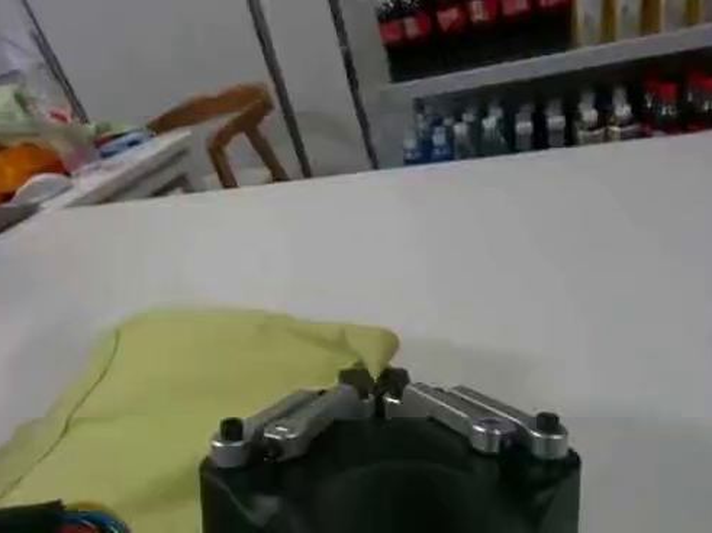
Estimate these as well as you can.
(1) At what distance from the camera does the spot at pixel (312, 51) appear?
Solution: 185.8 centimeters.
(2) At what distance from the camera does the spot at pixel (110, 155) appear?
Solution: 113.2 centimeters.
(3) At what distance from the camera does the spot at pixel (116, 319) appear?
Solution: 41.8 centimeters.
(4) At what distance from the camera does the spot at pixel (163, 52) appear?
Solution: 212.7 centimeters.
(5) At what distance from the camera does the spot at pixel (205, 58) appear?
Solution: 205.7 centimeters.
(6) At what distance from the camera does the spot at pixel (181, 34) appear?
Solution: 203.5 centimeters.
